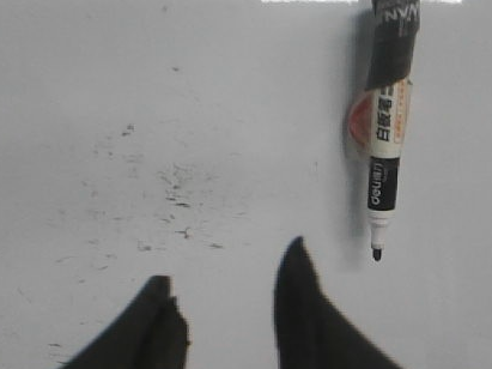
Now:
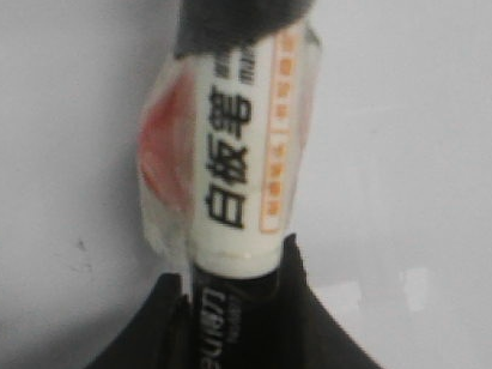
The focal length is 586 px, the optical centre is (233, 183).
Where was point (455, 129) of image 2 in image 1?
[480, 129]
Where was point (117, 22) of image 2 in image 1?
[344, 66]
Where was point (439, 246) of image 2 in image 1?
[470, 187]
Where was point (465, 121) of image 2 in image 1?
[484, 126]
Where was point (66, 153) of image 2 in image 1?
[312, 116]
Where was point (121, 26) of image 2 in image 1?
[345, 68]
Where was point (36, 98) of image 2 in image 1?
[307, 92]
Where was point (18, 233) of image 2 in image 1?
[285, 148]
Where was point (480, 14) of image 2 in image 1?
out of view
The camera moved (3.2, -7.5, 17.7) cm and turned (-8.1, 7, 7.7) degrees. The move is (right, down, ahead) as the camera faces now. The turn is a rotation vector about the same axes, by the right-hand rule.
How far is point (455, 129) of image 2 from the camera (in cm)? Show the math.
Same point in image 1: (480, 129)
Lens distortion: small
Without the rotation = (480, 129) rotated by (8.1, -7, -7.7) degrees = (390, 20)
Parallax in y = 20 - 129 = -109 px
Pixels from centre = 20 - 183 = -163 px
Depth = (focal length * move down - pixels from centre * move ahead) / parallax = (586 * (-7.5) - (-163) * 17.7) / (-109) = (-4395 - (-2885.1)) / (-109) = -1509.9 / (-109) = 13.9 cm
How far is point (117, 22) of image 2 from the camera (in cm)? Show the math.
Same point in image 1: (344, 66)
Lens distortion: small
Without the rotation = (344, 66) rotated by (8.1, -7, -7.7) degrees = (252, -30)
Parallax in x = 252 - 117 = 135 px
Pixels from centre = 252 - 233 = 19 px
Depth = (focal length * move right - pixels from centre * move ahead) / parallax = (586 * 3.2 - 19 * 17.7) / 135 = (1875.2 - 336.3) / 135 = 1538.9 / 135 = 11.4 cm
